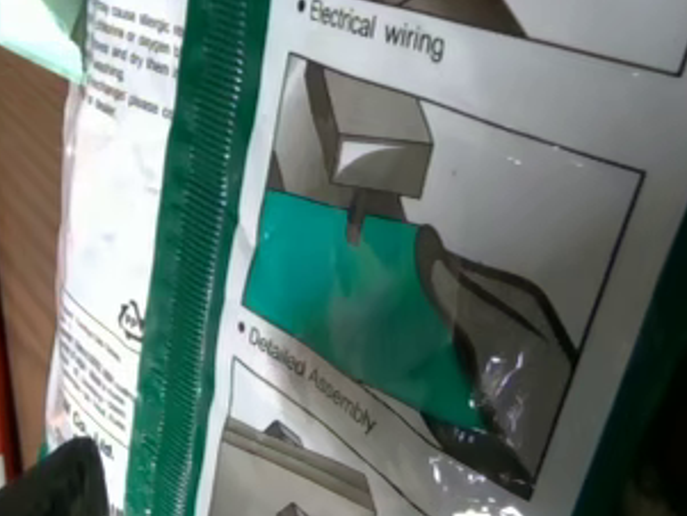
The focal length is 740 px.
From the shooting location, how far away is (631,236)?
0.08 metres

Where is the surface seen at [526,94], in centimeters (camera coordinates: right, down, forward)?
(2.0, -1.8, 8.2)

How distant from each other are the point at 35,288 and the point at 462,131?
0.500 ft

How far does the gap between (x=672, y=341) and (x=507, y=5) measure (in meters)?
0.04

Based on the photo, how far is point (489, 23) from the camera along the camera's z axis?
83mm

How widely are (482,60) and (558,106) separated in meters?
0.01

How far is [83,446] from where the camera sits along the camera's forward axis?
3.59 inches

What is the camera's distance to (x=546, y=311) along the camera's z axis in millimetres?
84

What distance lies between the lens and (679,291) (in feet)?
0.26

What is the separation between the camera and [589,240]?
0.08 meters

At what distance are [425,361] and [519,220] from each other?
2.3cm

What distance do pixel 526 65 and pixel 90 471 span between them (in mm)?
71

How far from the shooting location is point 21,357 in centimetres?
21.5

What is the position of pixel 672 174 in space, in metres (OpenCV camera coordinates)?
(0.034, -0.009, 0.075)

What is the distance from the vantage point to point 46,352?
203mm

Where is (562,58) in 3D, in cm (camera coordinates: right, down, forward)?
(2.4, -2.2, 7.9)

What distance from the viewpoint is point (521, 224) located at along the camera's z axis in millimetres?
84
